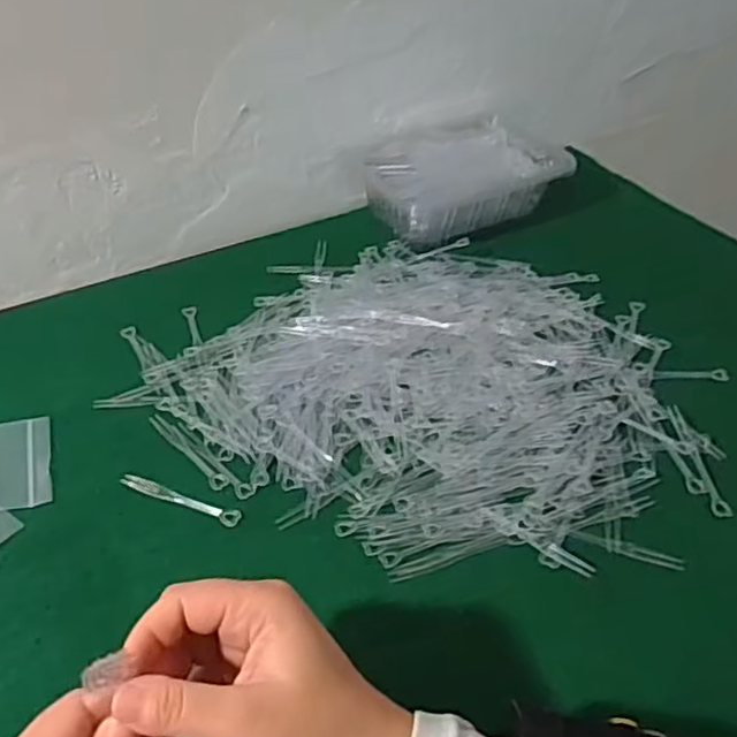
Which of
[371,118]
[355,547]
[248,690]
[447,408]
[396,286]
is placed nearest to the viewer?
[248,690]

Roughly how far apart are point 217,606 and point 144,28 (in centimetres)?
45.2

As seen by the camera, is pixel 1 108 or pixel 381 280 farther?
pixel 381 280

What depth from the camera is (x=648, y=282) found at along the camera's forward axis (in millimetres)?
702

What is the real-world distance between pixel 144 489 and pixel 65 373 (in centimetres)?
13.9

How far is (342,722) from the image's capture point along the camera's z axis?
26.8 cm

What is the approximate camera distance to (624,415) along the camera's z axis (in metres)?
0.533

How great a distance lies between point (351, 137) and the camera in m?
0.708

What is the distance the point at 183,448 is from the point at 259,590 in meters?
0.222

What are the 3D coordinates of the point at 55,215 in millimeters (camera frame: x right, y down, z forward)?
(-256, -125, 602)

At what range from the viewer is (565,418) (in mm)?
519

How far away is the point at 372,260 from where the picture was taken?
2.169ft

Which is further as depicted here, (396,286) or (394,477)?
(396,286)

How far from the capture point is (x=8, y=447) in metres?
0.492

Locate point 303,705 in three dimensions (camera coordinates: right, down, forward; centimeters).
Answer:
(-2.4, 12.3, 26.7)

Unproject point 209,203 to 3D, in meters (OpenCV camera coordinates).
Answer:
(-0.142, -0.146, 0.667)

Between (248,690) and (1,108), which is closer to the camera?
(248,690)

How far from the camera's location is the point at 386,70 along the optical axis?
692mm

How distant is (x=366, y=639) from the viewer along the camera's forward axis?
1.302ft

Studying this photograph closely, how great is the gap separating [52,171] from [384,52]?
0.996 ft

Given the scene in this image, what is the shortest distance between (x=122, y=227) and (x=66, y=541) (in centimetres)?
30.5

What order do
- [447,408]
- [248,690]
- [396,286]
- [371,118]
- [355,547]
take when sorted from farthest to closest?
1. [371,118]
2. [396,286]
3. [447,408]
4. [355,547]
5. [248,690]

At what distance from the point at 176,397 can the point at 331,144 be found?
0.978ft
